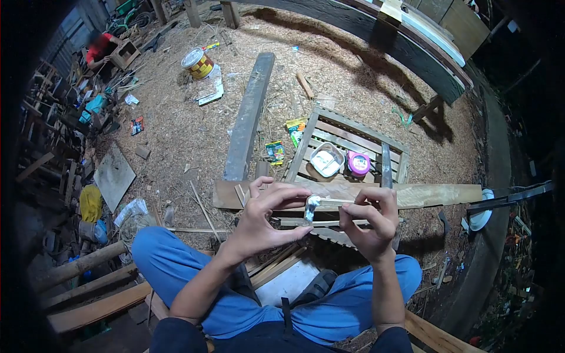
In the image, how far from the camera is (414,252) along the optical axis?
897 millimetres

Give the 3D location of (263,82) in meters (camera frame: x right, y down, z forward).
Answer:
(-0.157, -0.605, 0.978)

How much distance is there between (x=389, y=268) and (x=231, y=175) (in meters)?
0.793

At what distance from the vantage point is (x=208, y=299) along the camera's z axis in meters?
0.260

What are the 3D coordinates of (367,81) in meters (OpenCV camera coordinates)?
(0.557, -0.715, 1.073)

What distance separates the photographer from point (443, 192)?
509mm

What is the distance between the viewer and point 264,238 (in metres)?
0.244

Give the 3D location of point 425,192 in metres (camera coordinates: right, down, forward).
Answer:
(0.487, 0.037, 0.514)

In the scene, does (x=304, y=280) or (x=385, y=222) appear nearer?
(x=385, y=222)

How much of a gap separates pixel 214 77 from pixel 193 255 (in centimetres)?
117.5

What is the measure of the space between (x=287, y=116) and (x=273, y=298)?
3.075 ft

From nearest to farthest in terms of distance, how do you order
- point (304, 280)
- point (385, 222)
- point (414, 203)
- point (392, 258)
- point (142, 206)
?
point (385, 222)
point (392, 258)
point (414, 203)
point (304, 280)
point (142, 206)

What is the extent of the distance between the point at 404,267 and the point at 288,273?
0.445m

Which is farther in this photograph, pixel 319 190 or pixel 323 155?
pixel 323 155

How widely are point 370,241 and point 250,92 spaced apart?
102.1cm

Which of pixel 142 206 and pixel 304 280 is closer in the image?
pixel 304 280

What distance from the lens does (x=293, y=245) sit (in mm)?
843

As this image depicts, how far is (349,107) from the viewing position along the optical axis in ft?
3.482

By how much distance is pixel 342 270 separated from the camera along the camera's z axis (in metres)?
0.883

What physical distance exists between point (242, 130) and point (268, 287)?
0.757 m

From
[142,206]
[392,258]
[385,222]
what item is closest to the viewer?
[385,222]

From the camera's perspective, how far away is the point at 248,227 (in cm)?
24.0

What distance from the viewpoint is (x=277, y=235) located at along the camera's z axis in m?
0.249
